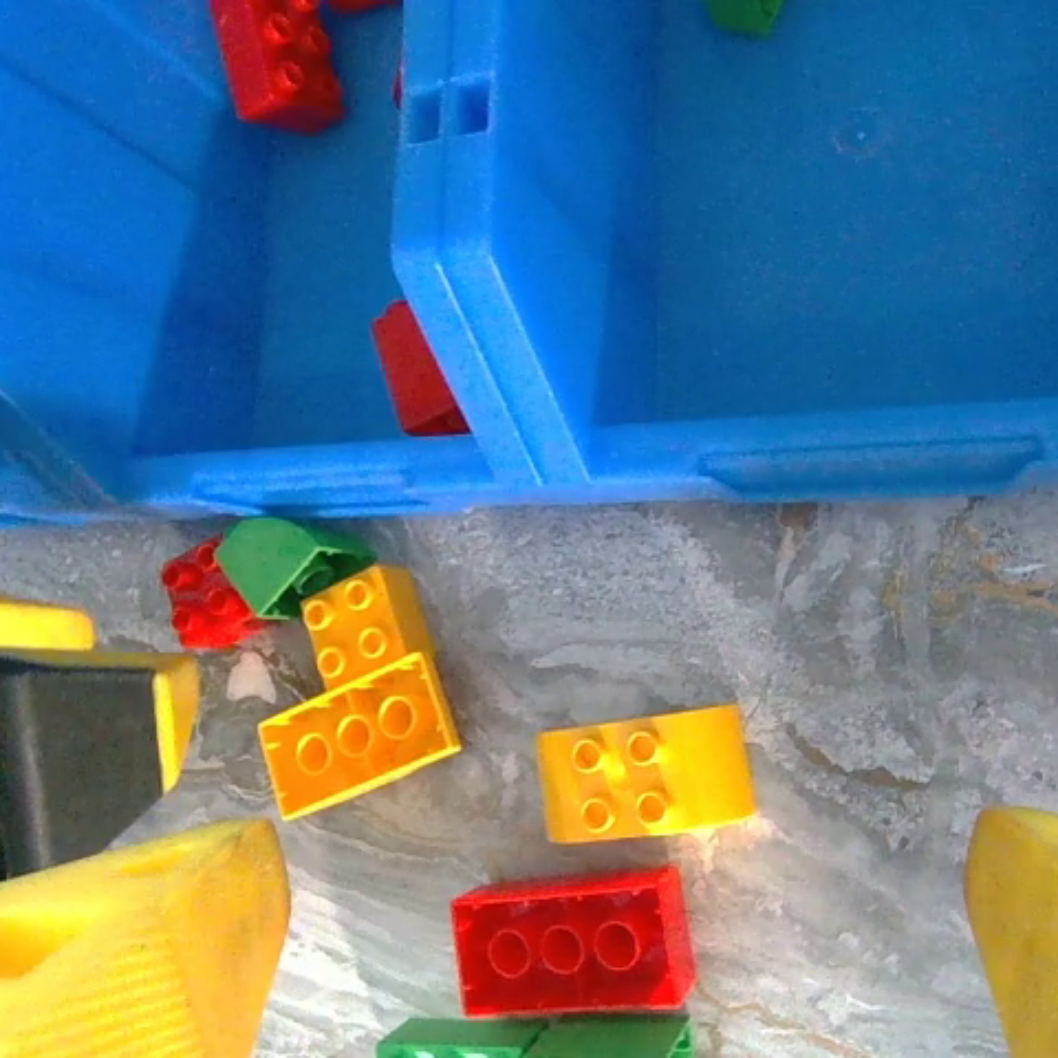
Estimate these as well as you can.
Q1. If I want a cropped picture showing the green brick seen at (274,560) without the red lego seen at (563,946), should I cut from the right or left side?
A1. right

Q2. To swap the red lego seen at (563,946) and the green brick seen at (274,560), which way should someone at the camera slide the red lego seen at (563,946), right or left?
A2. left

